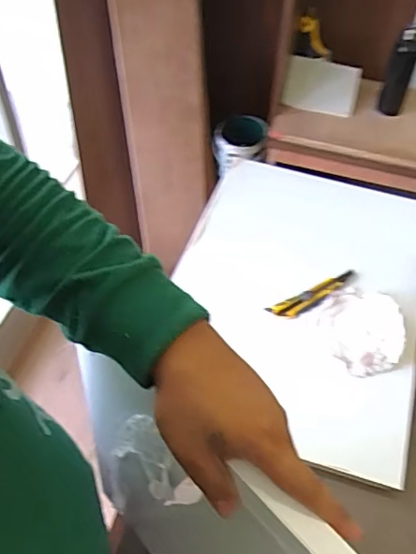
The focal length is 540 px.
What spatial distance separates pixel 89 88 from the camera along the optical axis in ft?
4.951

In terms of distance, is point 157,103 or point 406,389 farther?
point 157,103

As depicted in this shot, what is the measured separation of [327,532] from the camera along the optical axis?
0.320m

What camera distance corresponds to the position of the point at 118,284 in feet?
1.156

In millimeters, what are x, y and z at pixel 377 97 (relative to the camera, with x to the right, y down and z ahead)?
(575, -607, 1841)

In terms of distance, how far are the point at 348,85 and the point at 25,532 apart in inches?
66.42

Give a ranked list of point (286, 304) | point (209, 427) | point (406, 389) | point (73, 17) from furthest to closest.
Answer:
1. point (73, 17)
2. point (286, 304)
3. point (406, 389)
4. point (209, 427)

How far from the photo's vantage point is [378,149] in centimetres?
163.0

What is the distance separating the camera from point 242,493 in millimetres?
348

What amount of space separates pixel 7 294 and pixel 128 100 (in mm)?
1185

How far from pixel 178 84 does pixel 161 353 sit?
1262 mm

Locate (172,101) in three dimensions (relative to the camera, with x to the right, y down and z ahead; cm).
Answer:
(-9.3, -47.0, 148.1)

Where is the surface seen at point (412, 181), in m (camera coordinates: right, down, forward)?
(0.611, -0.285, 1.597)

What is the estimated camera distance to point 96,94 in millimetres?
1513

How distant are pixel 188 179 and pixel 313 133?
1.378 ft

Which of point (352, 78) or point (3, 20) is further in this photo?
point (352, 78)

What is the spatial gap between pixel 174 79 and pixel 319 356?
92.0 centimetres

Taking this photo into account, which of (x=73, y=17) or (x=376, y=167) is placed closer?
(x=73, y=17)

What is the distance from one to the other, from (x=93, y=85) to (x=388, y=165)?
34.42 inches

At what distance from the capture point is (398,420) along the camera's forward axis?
0.797 metres

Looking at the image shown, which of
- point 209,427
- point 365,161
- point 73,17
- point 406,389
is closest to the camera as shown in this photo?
point 209,427

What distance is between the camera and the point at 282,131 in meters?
1.737

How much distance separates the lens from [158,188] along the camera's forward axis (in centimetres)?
159.8
